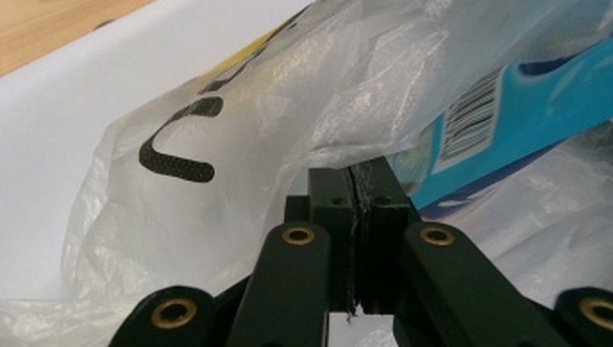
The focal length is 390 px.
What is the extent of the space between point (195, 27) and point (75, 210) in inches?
6.46

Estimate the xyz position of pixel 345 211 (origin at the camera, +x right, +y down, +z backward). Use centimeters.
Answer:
(0.8, 0.8, -8.2)

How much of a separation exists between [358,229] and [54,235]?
19.5 centimetres

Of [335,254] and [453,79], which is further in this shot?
[453,79]

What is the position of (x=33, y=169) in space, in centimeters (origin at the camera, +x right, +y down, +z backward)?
(-15.5, -0.3, -21.8)

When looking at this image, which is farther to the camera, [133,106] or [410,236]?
[133,106]

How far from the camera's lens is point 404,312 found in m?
0.076

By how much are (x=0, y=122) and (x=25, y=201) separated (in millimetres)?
51

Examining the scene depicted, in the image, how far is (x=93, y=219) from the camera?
8.59 inches

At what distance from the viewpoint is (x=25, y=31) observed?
0.266 m

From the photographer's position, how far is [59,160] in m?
0.225

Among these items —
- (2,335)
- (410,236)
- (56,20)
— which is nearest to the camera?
(410,236)

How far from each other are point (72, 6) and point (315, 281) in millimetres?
321

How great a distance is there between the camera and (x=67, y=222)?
0.703 feet

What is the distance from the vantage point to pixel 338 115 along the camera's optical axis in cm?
10.5

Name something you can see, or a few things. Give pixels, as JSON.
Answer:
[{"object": "bag", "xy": [283, 108]}]

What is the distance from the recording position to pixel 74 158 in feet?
0.751

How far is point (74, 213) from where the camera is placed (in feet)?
0.712
